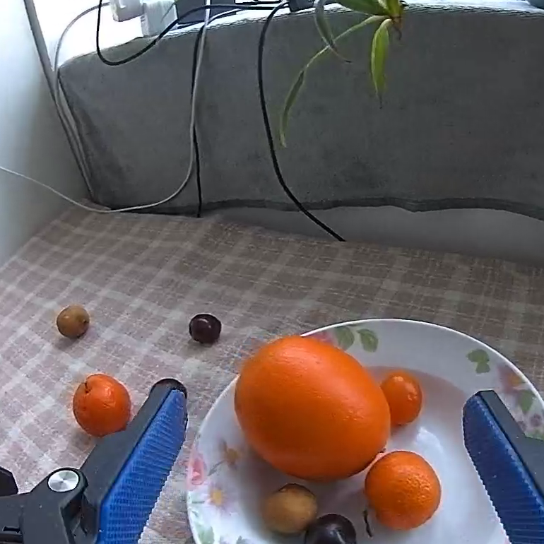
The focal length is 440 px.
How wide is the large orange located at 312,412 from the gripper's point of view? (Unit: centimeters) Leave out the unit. 7.3
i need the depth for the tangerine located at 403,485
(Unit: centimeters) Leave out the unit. 16.8
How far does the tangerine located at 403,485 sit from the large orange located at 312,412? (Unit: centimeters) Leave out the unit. 5.1
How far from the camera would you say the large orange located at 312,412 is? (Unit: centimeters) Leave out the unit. 17.9
